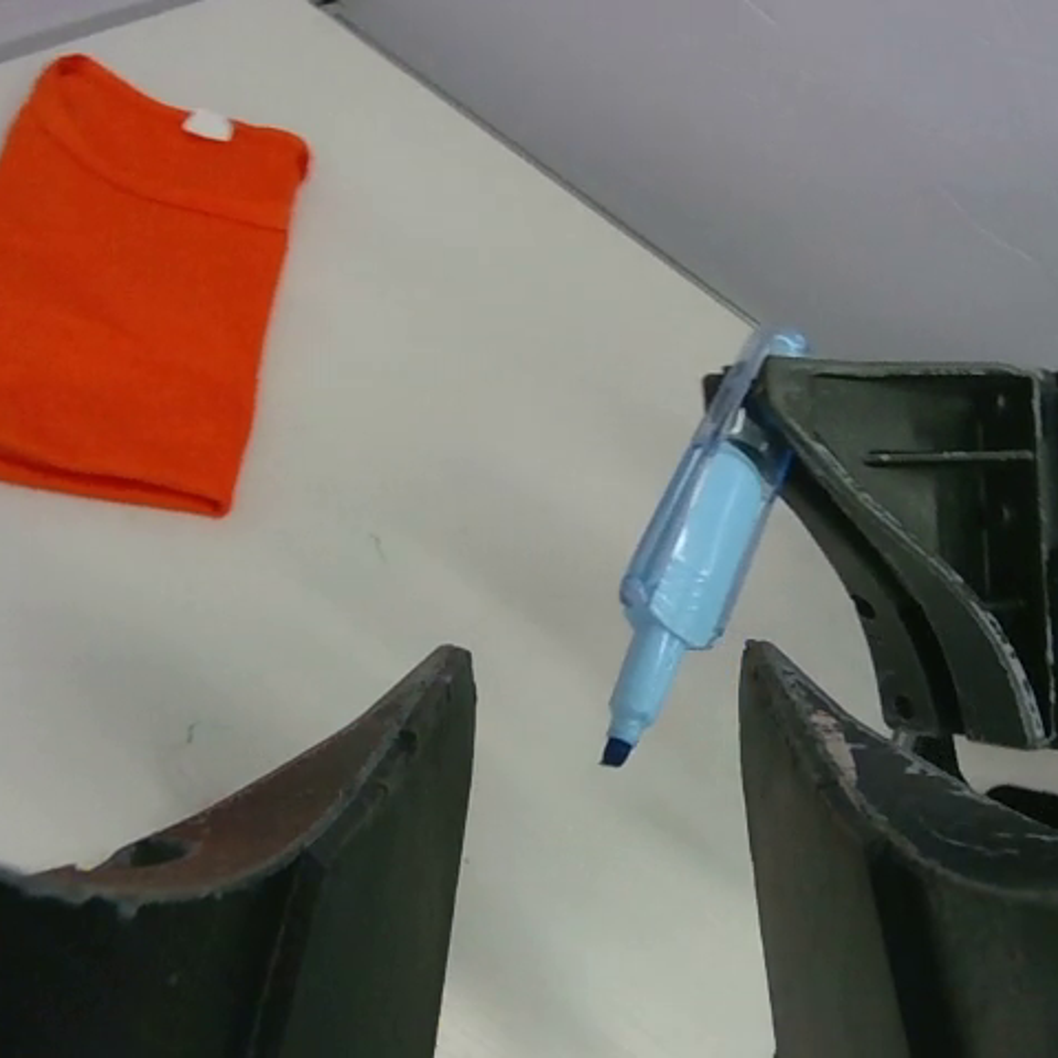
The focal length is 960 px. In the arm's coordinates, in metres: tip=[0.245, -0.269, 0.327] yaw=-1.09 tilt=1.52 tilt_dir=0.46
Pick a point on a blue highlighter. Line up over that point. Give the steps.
Blue highlighter: pixel (695, 549)
Spot straight below the gripper: (344, 1008)
Error right in the picture ≈ 0.033 m
Error up in the picture ≈ 0.048 m
Picture right, in the arm's axes = (cos(yaw), sin(yaw)) = (cos(-1.09), sin(-1.09)) = (0.462, -0.887)
Picture up, in the arm's axes = (-sin(yaw), cos(yaw)) = (0.887, 0.462)
Move = error right * picture right + error up * picture up = 0.033 * (0.462, -0.887) + 0.048 * (0.887, 0.462) = (0.058, -0.007) m
Target = tip + move = (0.245, -0.269) + (0.058, -0.007) = (0.303, -0.276) m
Length of the move = sqrt(0.058^2 + (-0.007)^2) = 0.058 m
Lined up before moving (within 0.02 m)? 0.058 >= 0.02, so no
